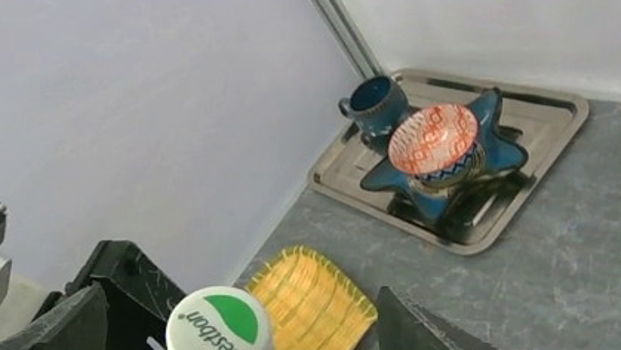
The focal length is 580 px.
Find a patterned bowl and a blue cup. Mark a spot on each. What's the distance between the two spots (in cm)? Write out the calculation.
Patterned bowl: pixel (434, 147), depth ≈ 75.4 cm
Blue cup: pixel (378, 106), depth ≈ 85.9 cm
Difference in the image plane ≈ 9.0 cm
Depth difference = 85.9 - 75.4 = 10.5 cm
Distance = √(difference in the image plane² + depth difference²) = √(9.0² + 10.5²) = 13.8 cm
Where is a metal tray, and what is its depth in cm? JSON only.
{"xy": [543, 120], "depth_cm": 73.9}
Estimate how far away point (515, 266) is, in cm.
64.9
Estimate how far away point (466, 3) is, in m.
0.77
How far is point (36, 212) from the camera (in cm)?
77.1
